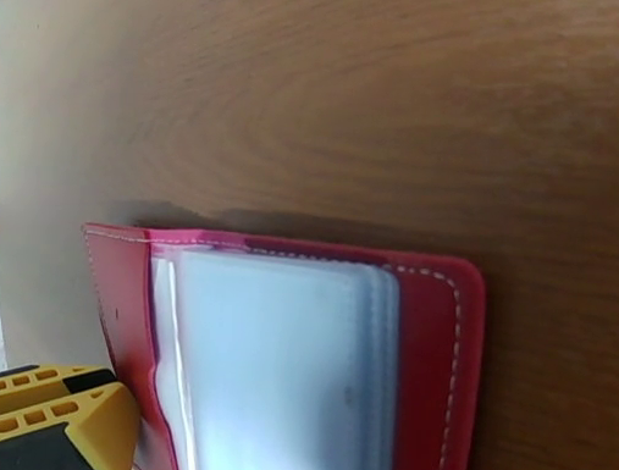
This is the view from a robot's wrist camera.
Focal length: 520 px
Question: For this image, determine the depth of point 265,125. In inches, please. Format: JSON
Answer: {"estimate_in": 5}

Question: Roughly how far is point 84,457 from point 132,117 in the actual scene, in inches? Format: JSON
Answer: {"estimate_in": 5}

Question: Say which is nearer to the lens: point 110,376 or point 29,324. Format: JSON
Answer: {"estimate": "point 110,376"}

Question: Distance of point 36,441 from camera < 2 inches? Format: JSON
Answer: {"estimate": false}

Question: What's the depth to point 391,354, in inches? Format: JSON
Answer: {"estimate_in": 3}

